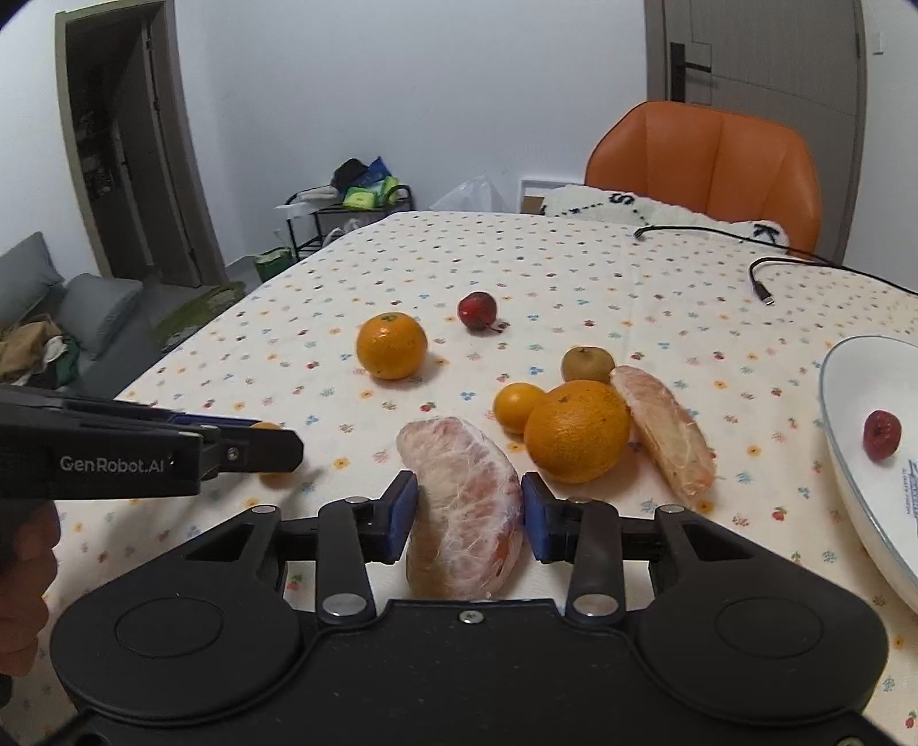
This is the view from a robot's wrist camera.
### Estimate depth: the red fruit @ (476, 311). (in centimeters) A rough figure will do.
27

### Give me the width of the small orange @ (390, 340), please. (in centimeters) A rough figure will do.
4

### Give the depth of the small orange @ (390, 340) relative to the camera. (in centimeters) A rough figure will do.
23

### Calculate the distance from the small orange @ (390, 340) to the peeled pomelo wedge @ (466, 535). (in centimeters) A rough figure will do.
13

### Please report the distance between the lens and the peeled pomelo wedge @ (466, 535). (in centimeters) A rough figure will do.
12

